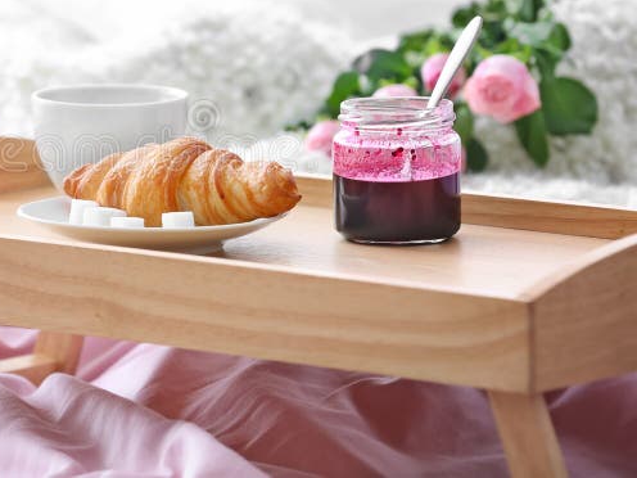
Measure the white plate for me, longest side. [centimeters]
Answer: 14.9 centimeters
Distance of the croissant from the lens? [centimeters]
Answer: 117.6 centimeters
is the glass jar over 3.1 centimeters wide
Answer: Yes
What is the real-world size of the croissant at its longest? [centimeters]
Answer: 13.3 centimeters
